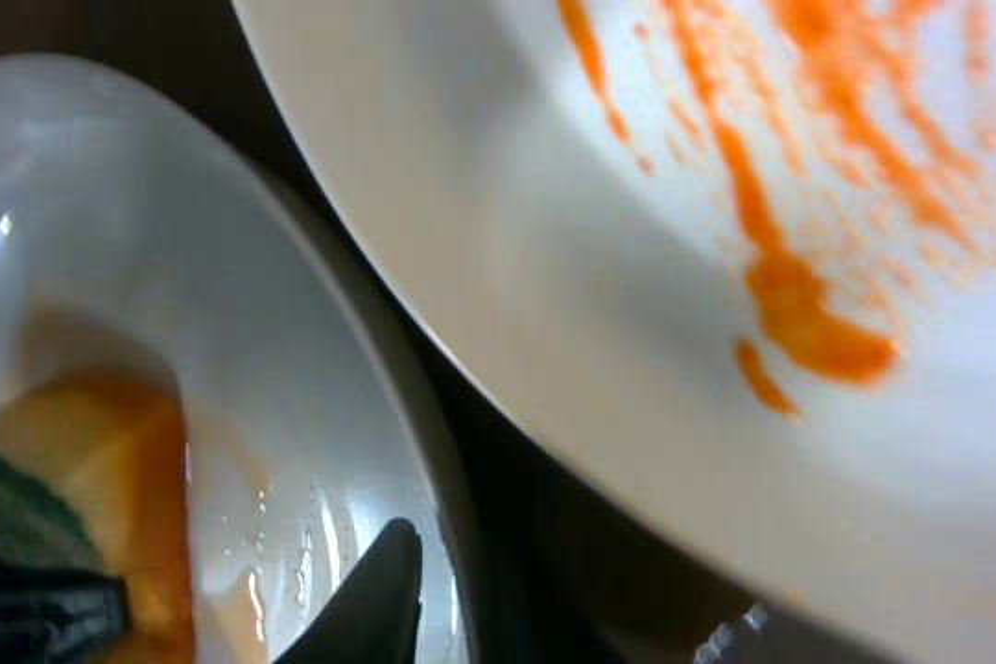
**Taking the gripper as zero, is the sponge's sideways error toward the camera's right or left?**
Left

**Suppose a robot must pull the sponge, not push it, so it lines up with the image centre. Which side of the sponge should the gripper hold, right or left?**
Right

